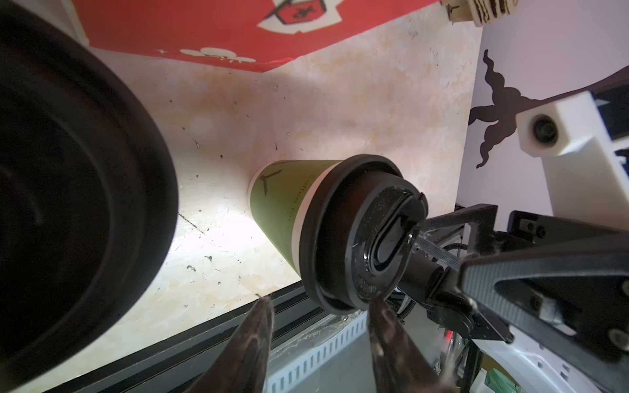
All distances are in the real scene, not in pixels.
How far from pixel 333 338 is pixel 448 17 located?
0.503 m

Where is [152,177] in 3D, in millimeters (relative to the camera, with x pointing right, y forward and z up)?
(-49, 64, 3)

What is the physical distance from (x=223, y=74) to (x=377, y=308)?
7.09 inches

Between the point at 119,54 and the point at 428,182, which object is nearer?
the point at 119,54

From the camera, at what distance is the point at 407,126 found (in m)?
0.342

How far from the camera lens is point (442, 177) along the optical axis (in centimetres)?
45.3

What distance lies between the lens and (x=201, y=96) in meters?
0.164

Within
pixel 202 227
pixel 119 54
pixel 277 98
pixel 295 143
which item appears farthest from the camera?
pixel 295 143

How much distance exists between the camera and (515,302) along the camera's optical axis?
0.111 m

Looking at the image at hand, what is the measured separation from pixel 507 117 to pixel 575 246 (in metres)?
0.532

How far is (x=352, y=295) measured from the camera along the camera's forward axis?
0.105 meters

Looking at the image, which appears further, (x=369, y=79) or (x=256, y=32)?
(x=369, y=79)

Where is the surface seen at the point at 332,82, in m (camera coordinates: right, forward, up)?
(0.016, 0.237, 0.106)

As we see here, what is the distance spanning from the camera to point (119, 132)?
0.056 metres

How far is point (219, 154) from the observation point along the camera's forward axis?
179 mm

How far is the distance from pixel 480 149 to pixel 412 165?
0.305m

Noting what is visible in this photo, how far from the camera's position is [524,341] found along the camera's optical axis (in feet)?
0.814

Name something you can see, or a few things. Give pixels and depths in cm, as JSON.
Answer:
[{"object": "lid", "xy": [358, 238], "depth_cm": 10.5}]
